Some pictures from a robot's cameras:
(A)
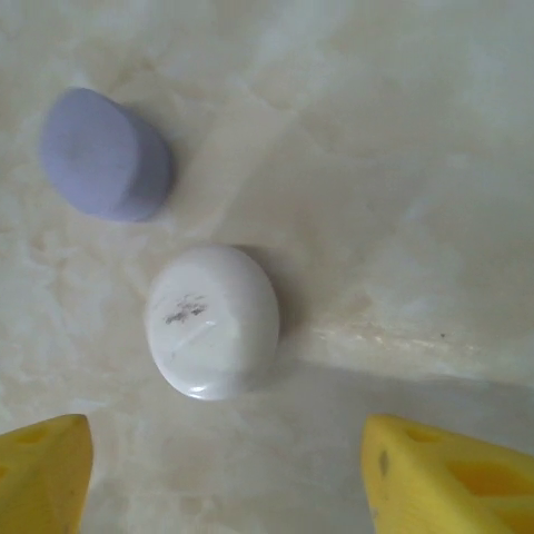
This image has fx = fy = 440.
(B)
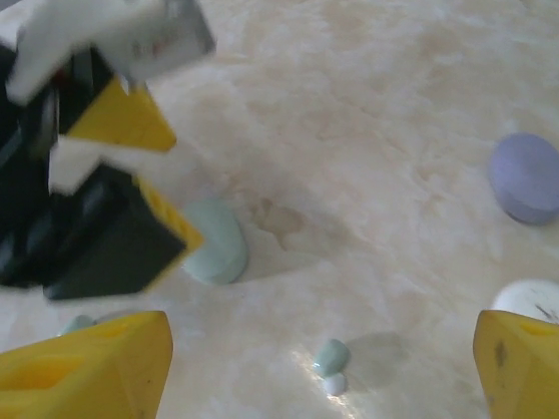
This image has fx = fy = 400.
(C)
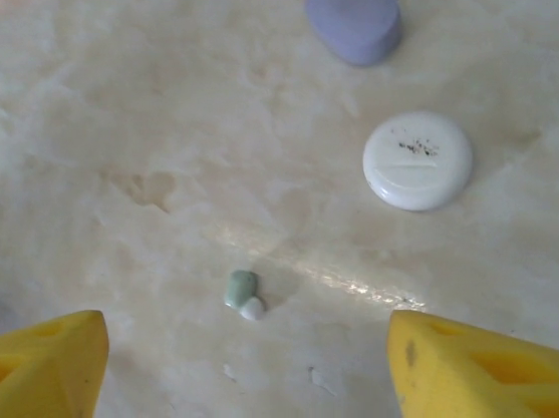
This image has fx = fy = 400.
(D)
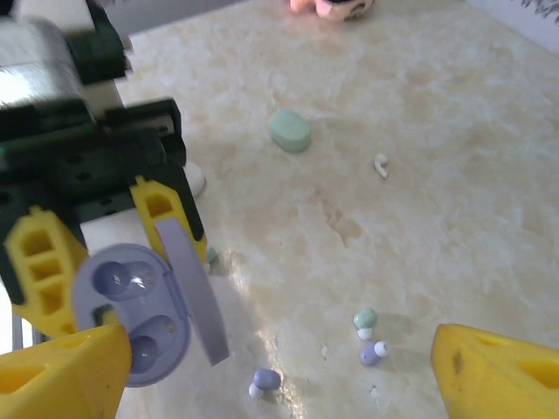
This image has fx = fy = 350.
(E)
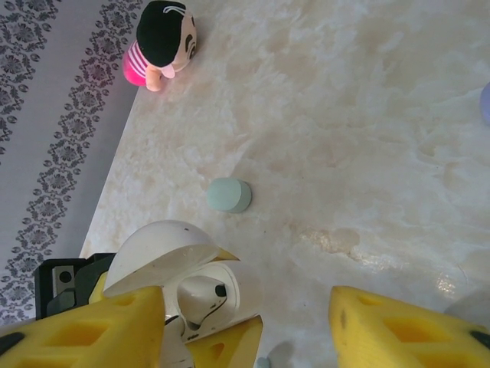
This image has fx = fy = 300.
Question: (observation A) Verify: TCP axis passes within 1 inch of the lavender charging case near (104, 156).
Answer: no

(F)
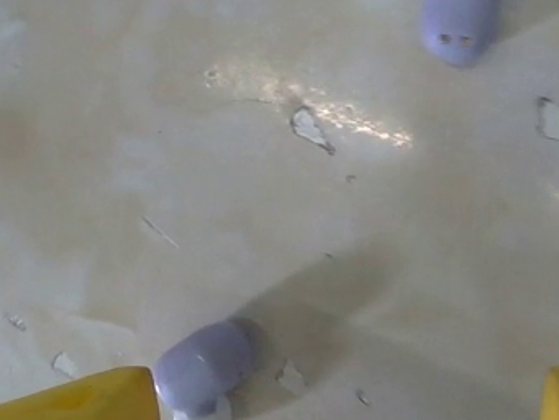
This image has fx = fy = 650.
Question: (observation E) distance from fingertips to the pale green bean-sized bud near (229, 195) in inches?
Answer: about 10.4 inches

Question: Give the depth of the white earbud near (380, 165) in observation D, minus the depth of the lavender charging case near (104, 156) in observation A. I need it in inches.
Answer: 9.9 inches

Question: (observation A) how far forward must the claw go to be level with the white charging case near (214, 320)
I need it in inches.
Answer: about 1.7 inches

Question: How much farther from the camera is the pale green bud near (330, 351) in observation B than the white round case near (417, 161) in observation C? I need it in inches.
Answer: 1.4 inches

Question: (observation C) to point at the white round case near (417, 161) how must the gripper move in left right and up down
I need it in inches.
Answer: right 3.2 inches / up 0.1 inches

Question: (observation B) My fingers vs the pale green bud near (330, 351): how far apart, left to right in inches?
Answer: right 0.2 inches

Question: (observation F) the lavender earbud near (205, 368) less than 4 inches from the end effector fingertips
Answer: yes

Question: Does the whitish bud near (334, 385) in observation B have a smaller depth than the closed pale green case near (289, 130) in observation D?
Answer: yes

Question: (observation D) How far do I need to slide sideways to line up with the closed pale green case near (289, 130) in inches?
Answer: right 0.5 inches

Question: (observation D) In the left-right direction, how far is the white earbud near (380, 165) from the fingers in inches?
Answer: right 4.8 inches

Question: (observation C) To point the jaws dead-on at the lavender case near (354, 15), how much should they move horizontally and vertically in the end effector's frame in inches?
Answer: right 2.3 inches / up 2.4 inches

